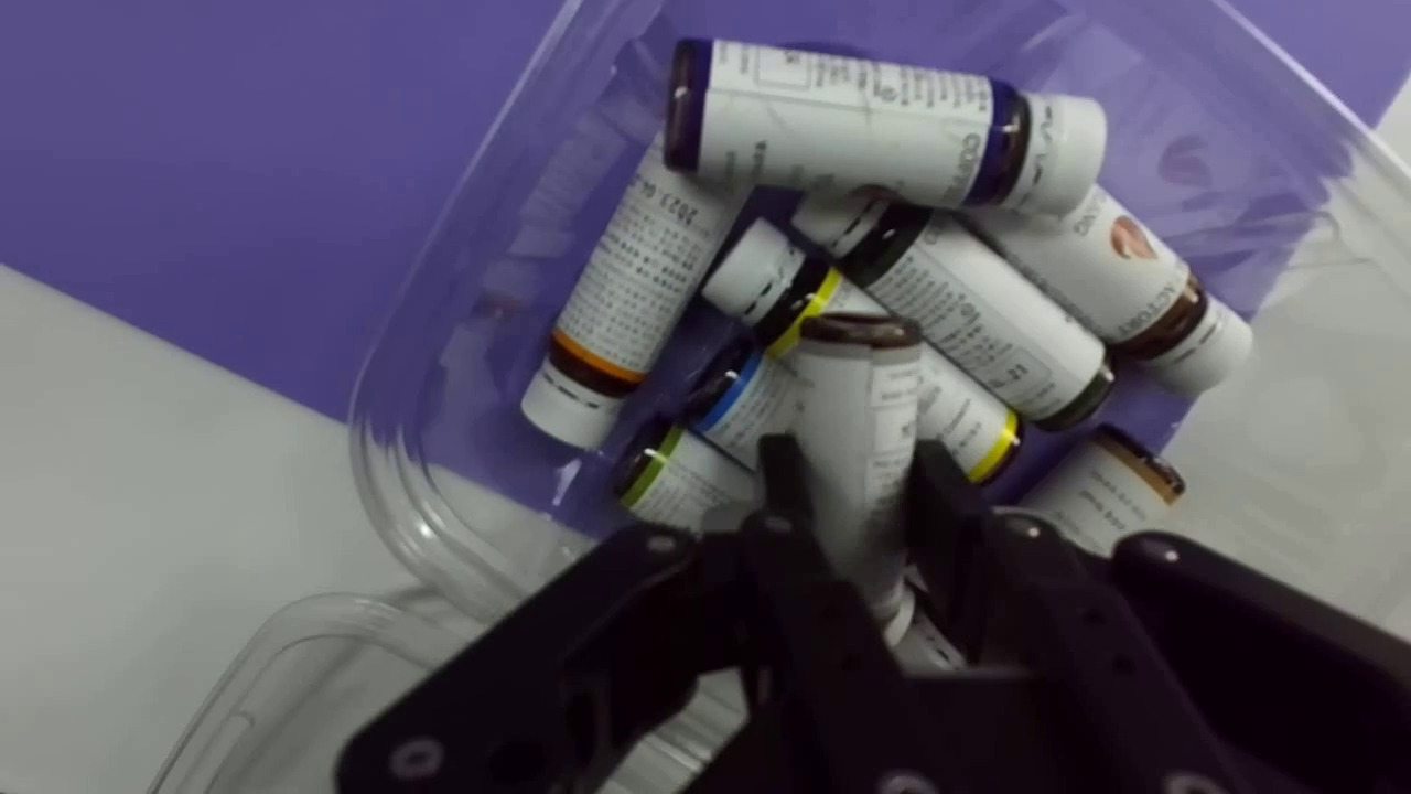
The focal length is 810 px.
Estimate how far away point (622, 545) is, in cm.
11.8
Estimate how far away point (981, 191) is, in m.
0.15
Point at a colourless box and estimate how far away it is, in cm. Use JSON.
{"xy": [380, 473], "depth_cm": 20.7}
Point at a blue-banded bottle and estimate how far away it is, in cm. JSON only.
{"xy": [872, 127], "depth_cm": 14.1}
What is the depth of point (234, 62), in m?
0.18
